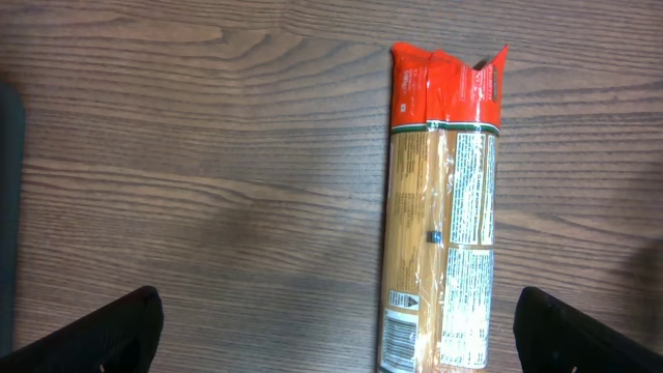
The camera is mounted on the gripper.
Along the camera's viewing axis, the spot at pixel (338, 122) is 27.4 centimeters out.
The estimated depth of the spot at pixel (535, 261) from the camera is 27.2 centimeters.
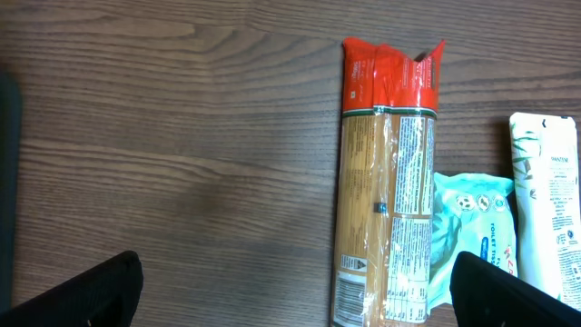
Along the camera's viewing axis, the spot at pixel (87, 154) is 27.5 centimeters out.
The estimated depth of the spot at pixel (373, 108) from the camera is 23.5 centimeters.
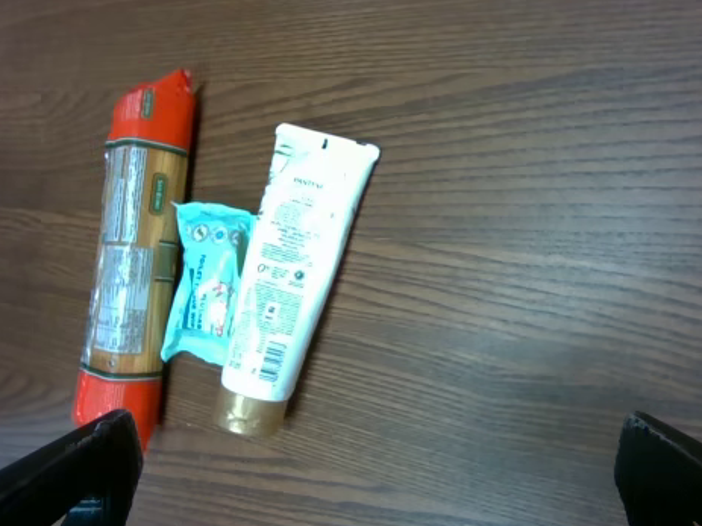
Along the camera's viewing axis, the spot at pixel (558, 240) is 29.6 centimeters out.
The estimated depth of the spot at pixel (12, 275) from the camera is 51.2 centimeters.
